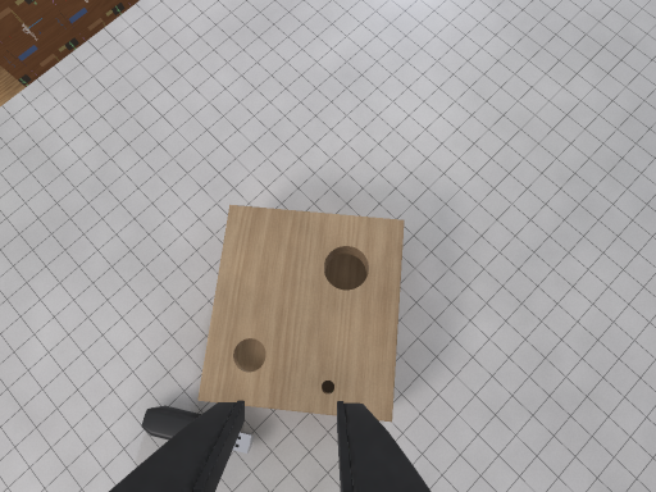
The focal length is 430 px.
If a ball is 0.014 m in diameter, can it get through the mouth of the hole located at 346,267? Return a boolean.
true
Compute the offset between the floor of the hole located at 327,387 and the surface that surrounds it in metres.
0.007
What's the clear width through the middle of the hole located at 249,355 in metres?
0.014
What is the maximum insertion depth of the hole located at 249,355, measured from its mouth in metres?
0.006
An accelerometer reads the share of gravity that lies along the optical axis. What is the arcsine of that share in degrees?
76
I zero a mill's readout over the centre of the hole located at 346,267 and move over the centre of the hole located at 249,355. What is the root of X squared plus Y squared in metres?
0.058
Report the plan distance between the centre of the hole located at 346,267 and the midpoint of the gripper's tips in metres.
0.057
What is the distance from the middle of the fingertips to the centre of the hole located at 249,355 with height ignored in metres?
0.029
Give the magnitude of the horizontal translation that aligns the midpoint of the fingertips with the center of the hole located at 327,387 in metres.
0.010
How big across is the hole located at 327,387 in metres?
0.006
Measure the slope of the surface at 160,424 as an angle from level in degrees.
1
